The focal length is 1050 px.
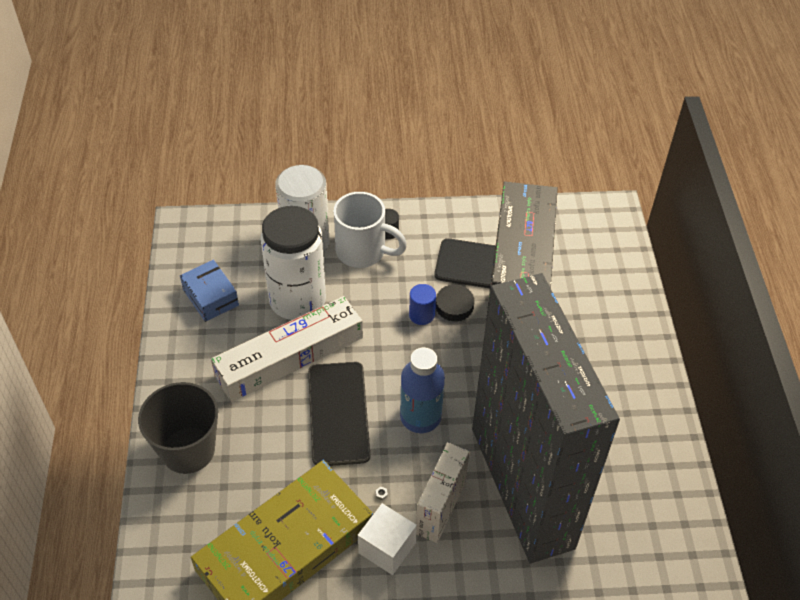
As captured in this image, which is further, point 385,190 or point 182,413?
point 385,190

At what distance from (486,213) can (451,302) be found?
7.20 inches

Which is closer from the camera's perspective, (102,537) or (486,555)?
(486,555)

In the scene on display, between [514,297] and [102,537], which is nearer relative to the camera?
[514,297]

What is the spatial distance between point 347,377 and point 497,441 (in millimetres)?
230

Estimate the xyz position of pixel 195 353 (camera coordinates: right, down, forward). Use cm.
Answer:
(-26.1, 6.8, 134.1)

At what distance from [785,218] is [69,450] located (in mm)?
1581

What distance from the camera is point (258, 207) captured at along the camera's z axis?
150.0cm

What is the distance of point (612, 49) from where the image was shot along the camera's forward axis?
2.67 m

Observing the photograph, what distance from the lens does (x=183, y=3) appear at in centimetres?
276.8

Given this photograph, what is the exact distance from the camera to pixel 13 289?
7.114 ft

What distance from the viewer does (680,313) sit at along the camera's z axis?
4.800 feet

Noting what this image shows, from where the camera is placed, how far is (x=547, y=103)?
2544 mm

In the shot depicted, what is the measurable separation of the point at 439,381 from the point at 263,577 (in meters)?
0.29

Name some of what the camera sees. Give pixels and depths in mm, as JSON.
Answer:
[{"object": "box", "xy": [209, 290], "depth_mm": 1364}, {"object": "bottle", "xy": [422, 392], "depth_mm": 1205}]

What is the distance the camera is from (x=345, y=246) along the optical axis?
4.614ft

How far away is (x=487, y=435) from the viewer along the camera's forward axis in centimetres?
121.2

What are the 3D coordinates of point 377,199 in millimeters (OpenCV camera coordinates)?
(-30, -135, 1405)
